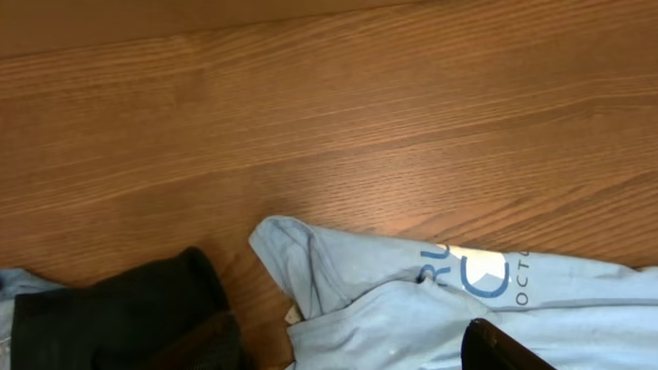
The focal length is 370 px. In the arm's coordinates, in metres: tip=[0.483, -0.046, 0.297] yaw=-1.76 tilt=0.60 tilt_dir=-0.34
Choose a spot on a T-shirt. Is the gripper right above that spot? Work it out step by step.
T-shirt: at (389, 293)
Where the gripper would land: (324, 270)
Error right in the picture ≈ 0.068 m
Error up in the picture ≈ -0.023 m
Picture right, in the arm's axes = (cos(yaw), sin(yaw)) = (cos(-1.76), sin(-1.76)) = (-0.188, -0.982)
Picture up, in the arm's axes = (-sin(yaw), cos(yaw)) = (0.982, -0.188)
Move = error right × picture right + error up × picture up = 0.068 × (-0.188, -0.982) + (-0.023) × (0.982, -0.188) = (-0.035, -0.062) m
Goal = tip + move = (0.483, -0.046) + (-0.035, -0.062) = (0.448, -0.108) m
Length of the move = √((-0.035)² + (-0.062)²) = 0.071 m
Lined up (within 0.02 m)? 0.071 ≥ 0.02, so no
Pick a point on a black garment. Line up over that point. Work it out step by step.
Black garment: at (90, 331)
Where the gripper would land: (324, 270)
Error right in the picture ≈ -0.172 m
Error up in the picture ≈ -0.040 m
Picture right, in the arm's axes = (cos(yaw), sin(yaw)) = (cos(-1.76), sin(-1.76)) = (-0.188, -0.982)
Picture up, in the arm's axes = (-sin(yaw), cos(yaw)) = (0.982, -0.188)
Move = error right × picture right + error up × picture up = -0.172 × (-0.188, -0.982) + (-0.040) × (0.982, -0.188) = (-0.007, 0.176) m
Goal = tip + move = (0.483, -0.046) + (-0.007, 0.176) = (0.476, 0.130) m
Length of the move = √((-0.007)² + 0.176²) = 0.176 m
Lined up before moving (within 0.02 m)? 0.176 ≥ 0.02, so no
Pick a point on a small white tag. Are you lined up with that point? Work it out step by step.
Small white tag: at (294, 317)
Where the gripper would land: (324, 270)
Error right in the picture ≈ -0.031 m
Error up in the picture ≈ -0.051 m
Picture right, in the arm's axes = (cos(yaw), sin(yaw)) = (cos(-1.76), sin(-1.76)) = (-0.188, -0.982)
Picture up, in the arm's axes = (-sin(yaw), cos(yaw)) = (0.982, -0.188)
Move = error right × picture right + error up × picture up = -0.031 × (-0.188, -0.982) + (-0.051) × (0.982, -0.188) = (-0.044, 0.040) m
Goal = tip + move = (0.483, -0.046) + (-0.044, 0.040) = (0.439, -0.006) m
Length of the move = √((-0.044)² + 0.040²) = 0.059 m
Lined up (within 0.02 m)? 0.059 ≥ 0.02, so no
